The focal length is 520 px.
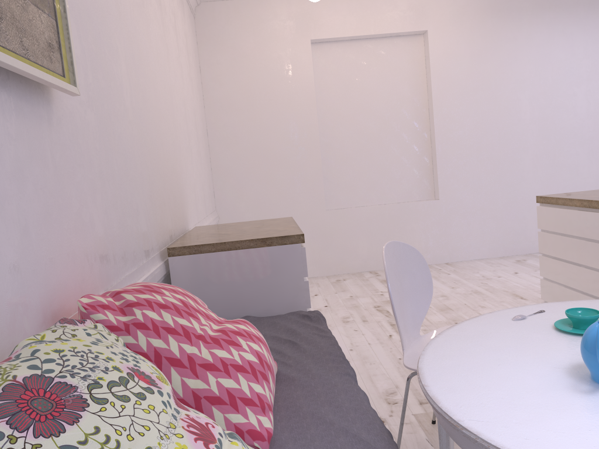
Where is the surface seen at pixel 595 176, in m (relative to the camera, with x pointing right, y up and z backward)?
(3.24, 0.52, -5.69)

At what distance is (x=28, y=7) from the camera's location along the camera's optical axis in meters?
1.12

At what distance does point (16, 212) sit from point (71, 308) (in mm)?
345

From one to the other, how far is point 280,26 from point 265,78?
0.55m

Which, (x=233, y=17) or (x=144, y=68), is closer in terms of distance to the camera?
(x=144, y=68)

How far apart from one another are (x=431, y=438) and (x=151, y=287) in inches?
55.3

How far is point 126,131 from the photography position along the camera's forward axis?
6.88ft

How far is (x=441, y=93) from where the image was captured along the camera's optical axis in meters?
5.48

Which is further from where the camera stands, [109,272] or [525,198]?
[525,198]

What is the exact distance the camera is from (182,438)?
2.42 feet

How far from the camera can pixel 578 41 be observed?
5.53 meters

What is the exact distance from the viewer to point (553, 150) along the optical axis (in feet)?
18.5

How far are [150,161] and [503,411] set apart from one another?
195 cm

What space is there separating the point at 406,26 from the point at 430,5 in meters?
0.32

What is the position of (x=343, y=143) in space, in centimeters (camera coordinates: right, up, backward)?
(47, 87, -560)

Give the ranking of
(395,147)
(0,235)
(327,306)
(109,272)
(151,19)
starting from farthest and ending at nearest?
(395,147) → (327,306) → (151,19) → (109,272) → (0,235)

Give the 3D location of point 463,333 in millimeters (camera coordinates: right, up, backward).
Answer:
(475, -316, -1503)

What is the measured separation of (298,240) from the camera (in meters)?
2.49

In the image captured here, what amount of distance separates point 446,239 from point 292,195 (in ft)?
5.72

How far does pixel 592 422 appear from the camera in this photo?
957 millimetres

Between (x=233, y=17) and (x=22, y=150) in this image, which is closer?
(x=22, y=150)

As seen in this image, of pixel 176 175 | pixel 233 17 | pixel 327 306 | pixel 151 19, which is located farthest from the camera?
pixel 233 17

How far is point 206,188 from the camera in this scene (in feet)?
15.6
